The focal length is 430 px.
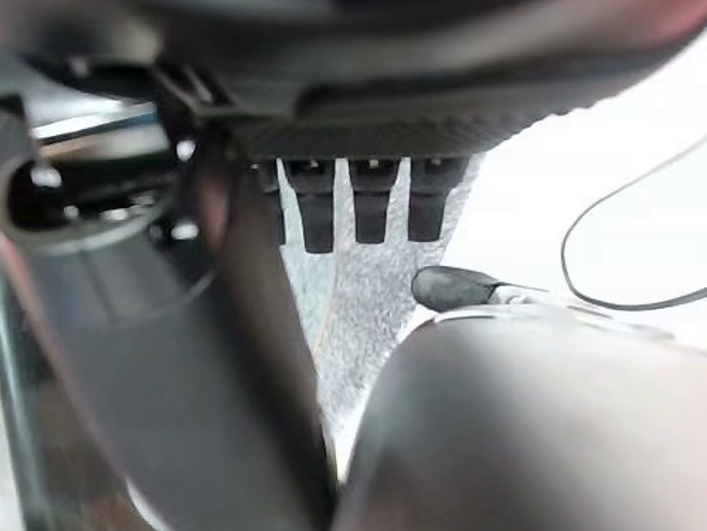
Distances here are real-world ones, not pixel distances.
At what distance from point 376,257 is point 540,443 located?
51.3 cm

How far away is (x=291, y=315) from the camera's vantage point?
69 mm

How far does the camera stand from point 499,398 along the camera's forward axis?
12.5cm

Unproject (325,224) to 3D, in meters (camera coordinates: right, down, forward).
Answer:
(-0.010, -0.014, 0.144)

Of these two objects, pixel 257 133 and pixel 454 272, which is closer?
pixel 257 133

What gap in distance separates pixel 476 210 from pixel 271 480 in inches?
21.59

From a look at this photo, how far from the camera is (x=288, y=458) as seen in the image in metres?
0.071

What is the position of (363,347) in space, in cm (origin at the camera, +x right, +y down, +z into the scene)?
(1.3, 11.9, 61.7)

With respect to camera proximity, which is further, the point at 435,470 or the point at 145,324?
the point at 435,470

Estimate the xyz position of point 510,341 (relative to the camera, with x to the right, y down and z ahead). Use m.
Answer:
(0.057, 0.028, 0.159)

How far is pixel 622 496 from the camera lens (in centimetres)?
9.2

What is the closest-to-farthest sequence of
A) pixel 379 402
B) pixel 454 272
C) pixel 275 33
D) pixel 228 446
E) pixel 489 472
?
1. pixel 275 33
2. pixel 228 446
3. pixel 489 472
4. pixel 379 402
5. pixel 454 272

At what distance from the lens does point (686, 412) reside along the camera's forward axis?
0.119 metres

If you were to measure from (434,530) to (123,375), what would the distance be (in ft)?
0.230

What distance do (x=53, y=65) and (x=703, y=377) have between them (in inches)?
7.06

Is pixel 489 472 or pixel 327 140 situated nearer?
pixel 327 140

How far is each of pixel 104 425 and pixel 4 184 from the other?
1.40 inches

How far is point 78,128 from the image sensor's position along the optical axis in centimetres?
5.1

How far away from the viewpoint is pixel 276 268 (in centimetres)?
6.7

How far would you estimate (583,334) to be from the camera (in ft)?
0.554

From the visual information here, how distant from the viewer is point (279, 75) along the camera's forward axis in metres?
0.050

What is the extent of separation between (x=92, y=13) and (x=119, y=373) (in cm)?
4.2

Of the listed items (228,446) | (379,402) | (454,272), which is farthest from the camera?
(454,272)
